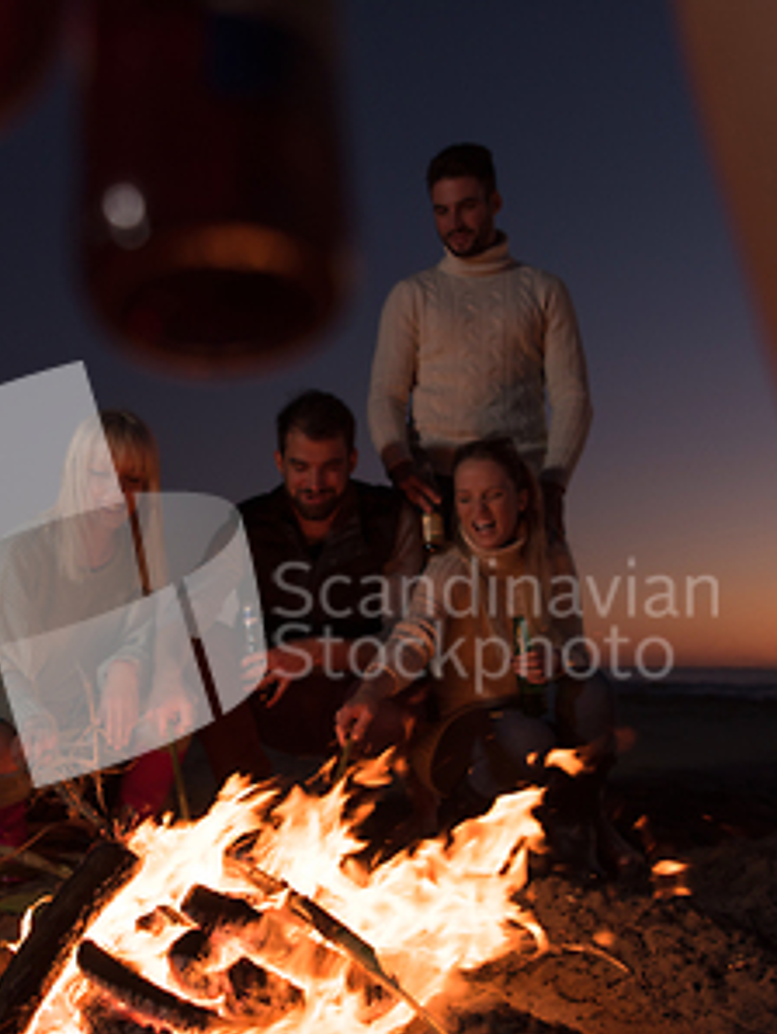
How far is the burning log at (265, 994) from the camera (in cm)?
153.3
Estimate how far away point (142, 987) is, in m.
1.48
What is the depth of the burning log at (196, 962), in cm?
154.0
